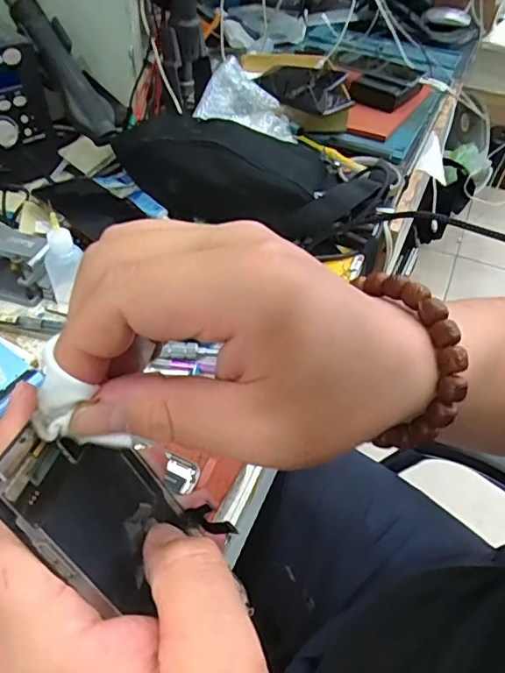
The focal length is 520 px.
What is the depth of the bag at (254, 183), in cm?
62.8
